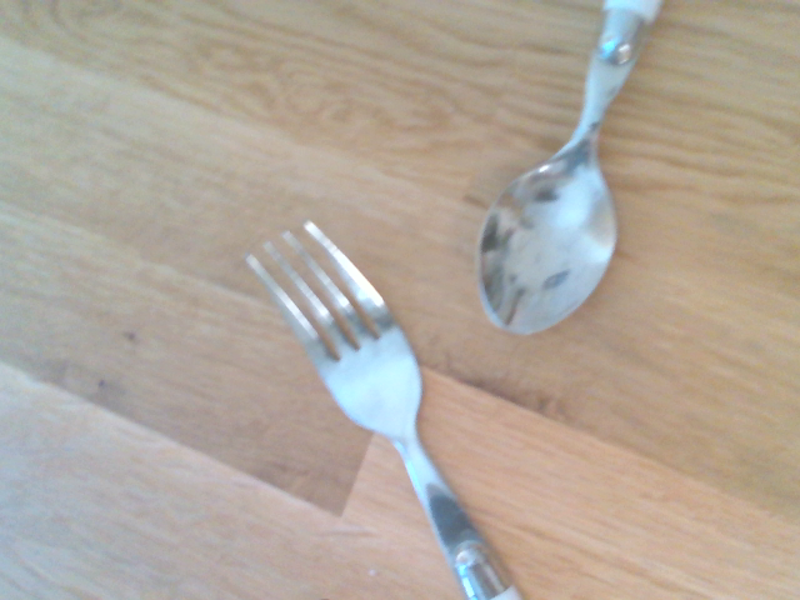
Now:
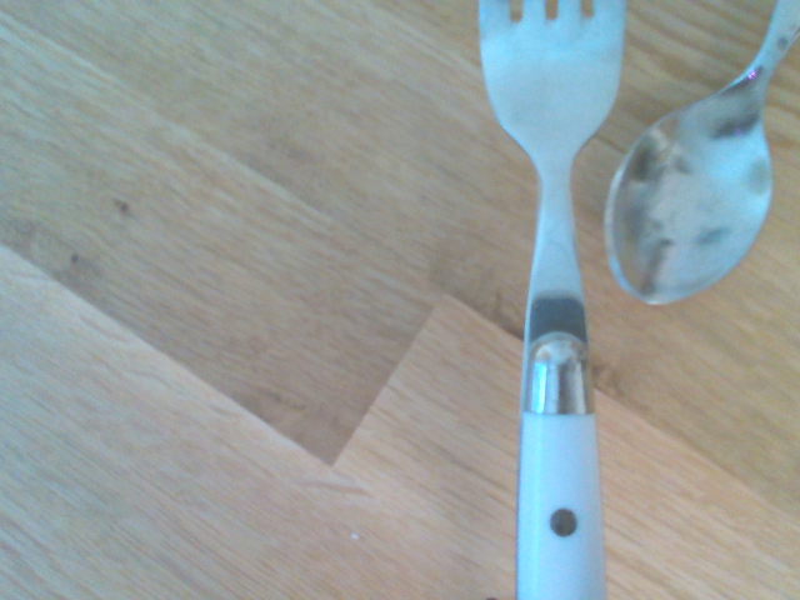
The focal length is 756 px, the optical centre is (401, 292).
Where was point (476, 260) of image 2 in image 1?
[424, 327]
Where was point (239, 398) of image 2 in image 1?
[254, 475]
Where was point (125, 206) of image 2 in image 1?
[132, 335]
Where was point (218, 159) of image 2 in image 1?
[197, 281]
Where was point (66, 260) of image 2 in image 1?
[95, 385]
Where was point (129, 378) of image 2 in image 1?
[165, 473]
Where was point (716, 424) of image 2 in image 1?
[652, 431]
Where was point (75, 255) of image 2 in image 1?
[101, 380]
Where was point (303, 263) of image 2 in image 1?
[282, 355]
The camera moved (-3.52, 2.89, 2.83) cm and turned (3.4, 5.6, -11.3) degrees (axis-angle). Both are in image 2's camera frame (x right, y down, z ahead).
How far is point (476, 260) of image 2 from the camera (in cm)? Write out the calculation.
In image 1: (424, 327)
Lens distortion: small
With the camera's turn undone = (424, 327) rotated by (-3.4, -5.6, 11.3) degrees = (339, 369)
Disparity in x = 339 - 476 = -137 px
Pixels from centre = 339 - 401 = -62 px
Depth = (focal length * move right - pixels from centre * move ahead) / disparity = (756 * (-3.52) - (-62) * 2.83) / (-137) = (-2661.12 - (-175.46)) / (-137) = -2485.66 / (-137) = 18.1 cm
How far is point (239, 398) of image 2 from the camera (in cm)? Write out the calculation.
In image 1: (254, 475)
Lens distortion: small
With the camera's turn undone = (254, 475) rotated by (-3.4, -5.6, 11.3) degrees = (134, 487)
Disparity in x = 134 - 239 = -105 px
Pixels from centre = 134 - 401 = -267 px
Depth = (focal length * move right - pixels from centre * move ahead) / disparity = (756 * (-3.52) - (-267) * 2.83) / (-105) = (-2661.12 - (-755.61)) / (-105) = -1905.51 / (-105) = 18.1 cm
